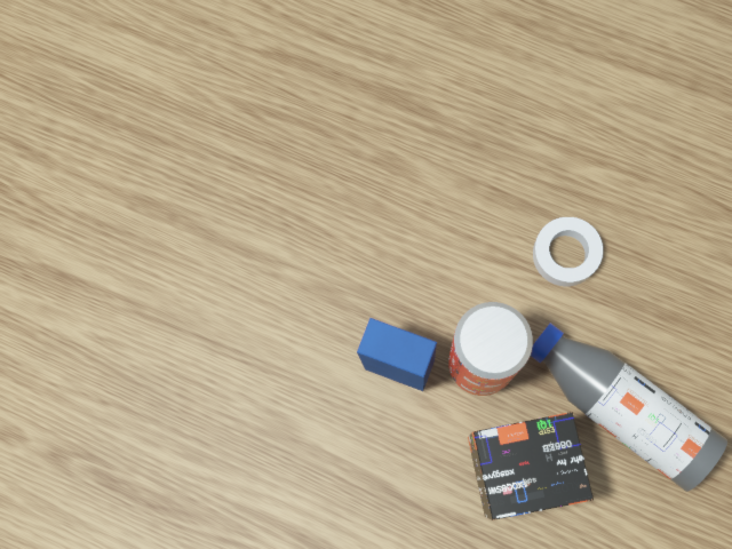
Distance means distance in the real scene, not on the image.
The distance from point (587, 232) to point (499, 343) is 17.7 centimetres.
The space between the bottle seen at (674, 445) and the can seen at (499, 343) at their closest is 0.8 centimetres.
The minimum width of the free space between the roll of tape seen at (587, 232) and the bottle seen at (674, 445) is 3.7 centimetres.
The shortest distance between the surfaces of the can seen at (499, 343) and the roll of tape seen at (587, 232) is 6.1 centimetres.
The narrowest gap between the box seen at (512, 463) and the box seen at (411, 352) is 5.0 centimetres.
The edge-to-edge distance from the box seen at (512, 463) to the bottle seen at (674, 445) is 1.4 centimetres.
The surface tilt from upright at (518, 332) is 89 deg.
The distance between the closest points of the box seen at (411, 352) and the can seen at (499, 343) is 1.1 centimetres.
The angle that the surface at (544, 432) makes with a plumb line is 90 deg.
